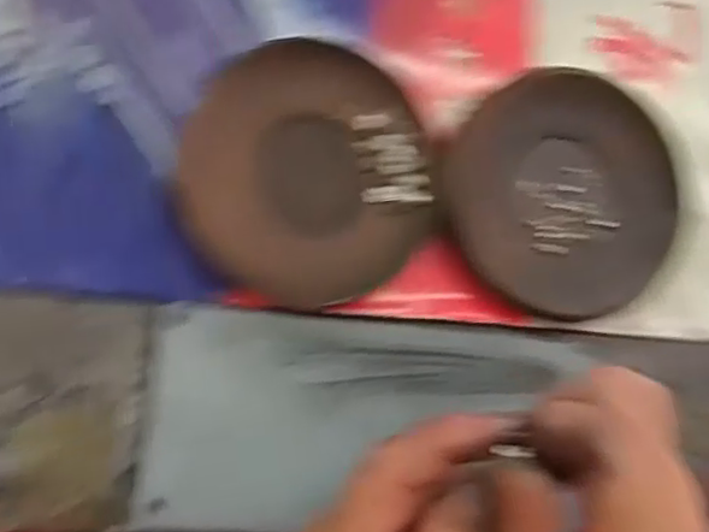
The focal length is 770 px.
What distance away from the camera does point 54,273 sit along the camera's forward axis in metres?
0.323

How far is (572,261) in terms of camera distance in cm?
36.7

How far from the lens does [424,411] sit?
1.100 ft

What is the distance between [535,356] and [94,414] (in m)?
0.198

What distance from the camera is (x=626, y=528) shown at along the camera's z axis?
0.232m

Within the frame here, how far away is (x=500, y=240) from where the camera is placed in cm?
36.0

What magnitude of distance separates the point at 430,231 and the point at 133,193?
0.134 m

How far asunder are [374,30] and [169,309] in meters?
0.160

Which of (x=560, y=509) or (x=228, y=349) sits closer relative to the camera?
(x=560, y=509)

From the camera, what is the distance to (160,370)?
0.322 metres

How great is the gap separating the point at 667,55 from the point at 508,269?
14.1 cm

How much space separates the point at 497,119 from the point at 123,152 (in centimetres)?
17.1

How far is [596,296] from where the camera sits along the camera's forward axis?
36.4cm

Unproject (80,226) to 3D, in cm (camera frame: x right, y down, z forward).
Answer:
(-12.0, -1.7, 32.7)

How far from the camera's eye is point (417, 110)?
35.2 cm

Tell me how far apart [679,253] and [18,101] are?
1.026 feet

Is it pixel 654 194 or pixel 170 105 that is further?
pixel 654 194

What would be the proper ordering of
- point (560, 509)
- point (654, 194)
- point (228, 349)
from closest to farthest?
point (560, 509) → point (228, 349) → point (654, 194)

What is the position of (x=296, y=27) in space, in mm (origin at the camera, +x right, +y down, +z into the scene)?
(-27, -111, 353)

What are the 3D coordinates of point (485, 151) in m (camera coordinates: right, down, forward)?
(0.060, -0.053, 0.358)

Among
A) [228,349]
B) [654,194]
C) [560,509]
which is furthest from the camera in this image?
[654,194]

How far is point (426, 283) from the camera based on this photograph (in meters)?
0.353

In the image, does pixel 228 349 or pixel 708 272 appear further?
pixel 708 272
